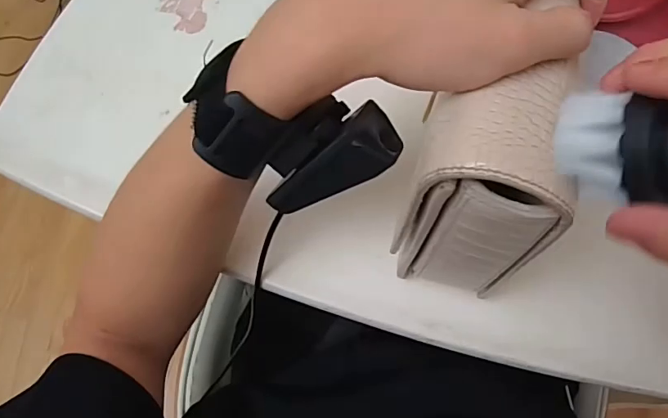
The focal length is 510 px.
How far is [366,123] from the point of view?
21.8 cm

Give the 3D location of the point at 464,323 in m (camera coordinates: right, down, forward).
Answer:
(0.083, 0.073, 0.307)

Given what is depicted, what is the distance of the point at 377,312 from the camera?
31.4 cm

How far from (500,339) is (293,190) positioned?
0.552ft

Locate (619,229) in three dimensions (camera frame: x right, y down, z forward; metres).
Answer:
(0.095, 0.006, 0.150)

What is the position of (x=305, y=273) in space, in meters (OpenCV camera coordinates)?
(-0.019, 0.041, 0.323)

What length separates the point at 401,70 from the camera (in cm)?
18.1

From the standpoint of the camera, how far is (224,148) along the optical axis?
7.94 inches

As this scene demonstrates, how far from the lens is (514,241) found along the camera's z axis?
20.7 cm

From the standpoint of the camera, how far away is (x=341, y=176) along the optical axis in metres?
0.235

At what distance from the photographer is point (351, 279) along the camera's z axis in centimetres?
31.8

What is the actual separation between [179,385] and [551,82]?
493 millimetres

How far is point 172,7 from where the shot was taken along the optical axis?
404 millimetres

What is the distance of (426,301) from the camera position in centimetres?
30.9
